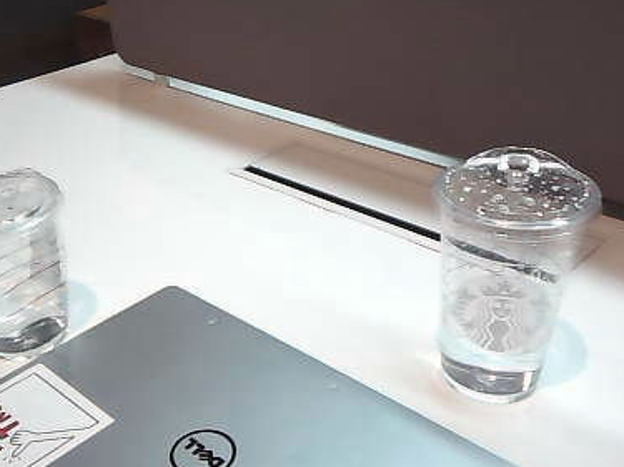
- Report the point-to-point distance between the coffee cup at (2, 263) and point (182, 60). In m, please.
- about 0.618 metres
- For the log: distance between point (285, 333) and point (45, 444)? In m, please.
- about 0.205 metres
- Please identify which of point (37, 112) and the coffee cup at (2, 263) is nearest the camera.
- the coffee cup at (2, 263)
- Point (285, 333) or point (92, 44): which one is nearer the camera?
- point (285, 333)
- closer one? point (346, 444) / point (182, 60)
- point (346, 444)
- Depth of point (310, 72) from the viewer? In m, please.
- about 0.917 metres
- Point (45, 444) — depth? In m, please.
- about 0.453 metres
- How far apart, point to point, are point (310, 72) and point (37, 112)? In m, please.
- about 0.403 metres
